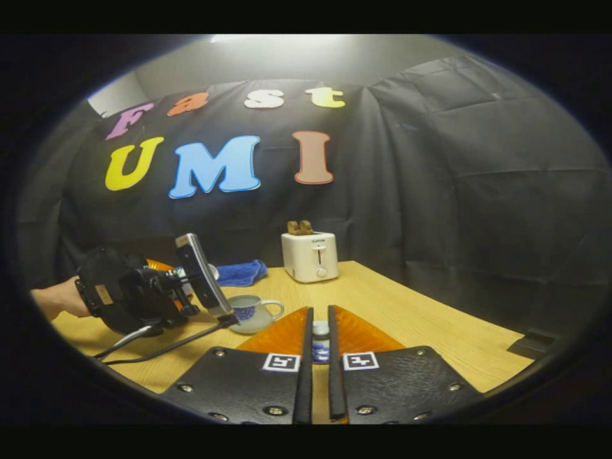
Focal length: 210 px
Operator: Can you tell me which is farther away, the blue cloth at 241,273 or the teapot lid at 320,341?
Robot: The blue cloth.
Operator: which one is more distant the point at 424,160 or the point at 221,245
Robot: The point at 221,245.
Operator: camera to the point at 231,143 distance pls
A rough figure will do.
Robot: 731 millimeters.
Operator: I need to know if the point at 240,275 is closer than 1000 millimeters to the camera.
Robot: Yes.
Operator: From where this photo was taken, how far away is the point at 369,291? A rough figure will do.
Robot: 462 millimeters.
